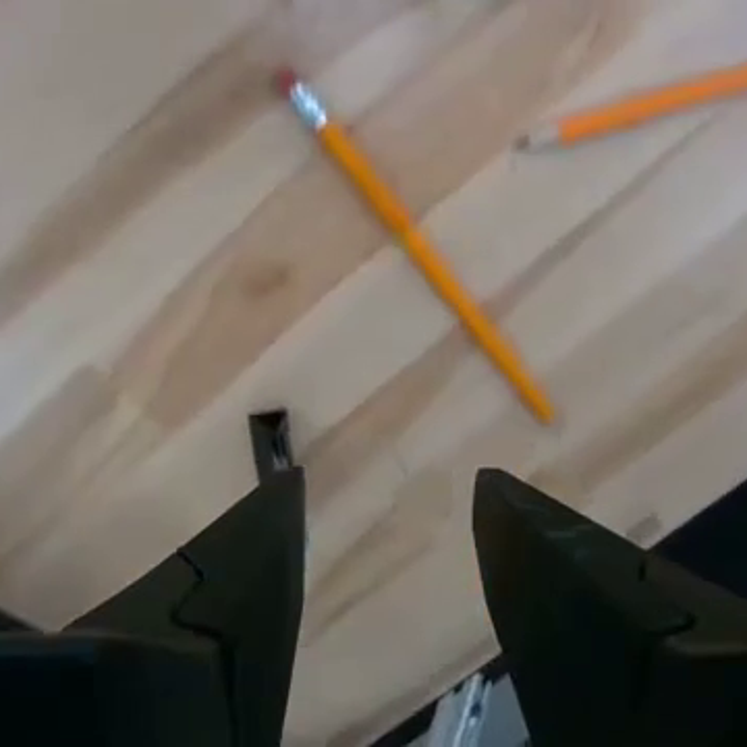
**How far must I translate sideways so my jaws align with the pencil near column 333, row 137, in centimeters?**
1.0 cm to the left to line up with the pencil near column 333, row 137.

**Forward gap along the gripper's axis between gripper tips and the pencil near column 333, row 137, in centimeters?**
Still 10.2 cm.

